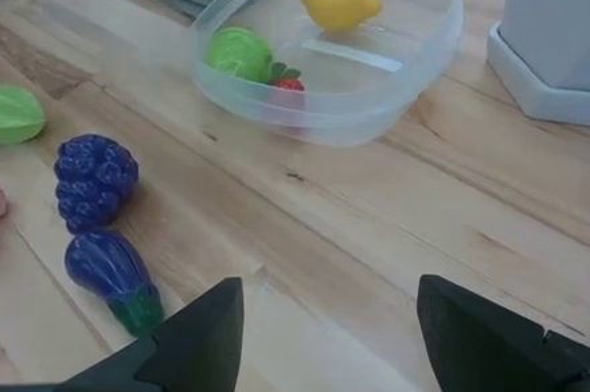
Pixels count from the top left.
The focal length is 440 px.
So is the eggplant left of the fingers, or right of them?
Left
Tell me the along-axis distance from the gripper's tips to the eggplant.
112 mm
